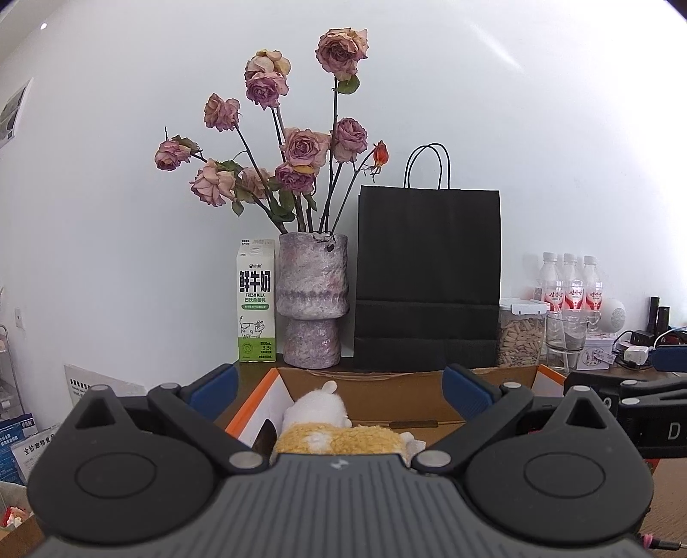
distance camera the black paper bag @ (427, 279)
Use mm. As far as I can tell, the black paper bag @ (427, 279) is 526 mm from the camera.
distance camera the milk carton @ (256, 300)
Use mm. As far as I can tell, the milk carton @ (256, 300) is 574 mm from the camera.
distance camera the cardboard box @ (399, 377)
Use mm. As far as I can tell, the cardboard box @ (399, 377) is 343 mm from the camera.
